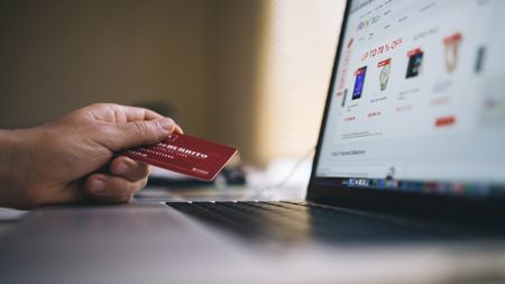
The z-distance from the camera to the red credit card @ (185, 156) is 0.48 metres.
